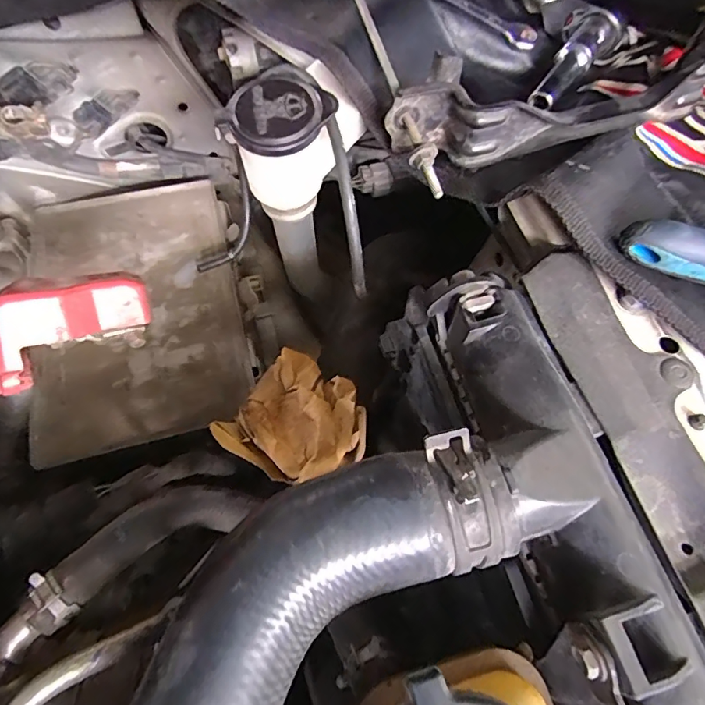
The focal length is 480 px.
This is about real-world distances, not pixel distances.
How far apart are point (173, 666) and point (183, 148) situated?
54.7 centimetres

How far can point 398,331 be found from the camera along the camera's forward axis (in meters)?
0.30

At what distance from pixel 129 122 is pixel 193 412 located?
0.33 metres

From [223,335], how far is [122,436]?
124 millimetres

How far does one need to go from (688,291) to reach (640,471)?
0.11 metres

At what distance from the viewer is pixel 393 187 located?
1.466 feet

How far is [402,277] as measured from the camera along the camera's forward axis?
408mm

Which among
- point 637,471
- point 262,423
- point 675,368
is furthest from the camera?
point 262,423

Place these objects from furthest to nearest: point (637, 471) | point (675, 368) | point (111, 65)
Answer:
point (111, 65) → point (675, 368) → point (637, 471)

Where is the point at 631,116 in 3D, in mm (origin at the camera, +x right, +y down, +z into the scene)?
(160, -135, 274)

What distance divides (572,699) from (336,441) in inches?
6.05

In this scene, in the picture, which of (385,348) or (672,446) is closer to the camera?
(672,446)

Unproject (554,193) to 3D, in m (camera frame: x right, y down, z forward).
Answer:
(0.103, -0.082, 0.244)

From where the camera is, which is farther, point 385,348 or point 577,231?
point 385,348

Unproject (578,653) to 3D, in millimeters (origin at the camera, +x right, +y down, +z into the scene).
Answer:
(80, 106, 169)

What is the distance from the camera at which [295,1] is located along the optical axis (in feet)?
0.99

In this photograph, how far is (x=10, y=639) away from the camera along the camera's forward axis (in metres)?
0.23

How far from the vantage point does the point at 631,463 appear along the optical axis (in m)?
0.21

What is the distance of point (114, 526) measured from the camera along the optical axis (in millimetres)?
263

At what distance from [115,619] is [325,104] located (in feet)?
1.08

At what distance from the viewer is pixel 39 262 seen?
0.48m

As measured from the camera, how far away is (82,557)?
9.85 inches

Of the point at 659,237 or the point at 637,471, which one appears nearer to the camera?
the point at 637,471
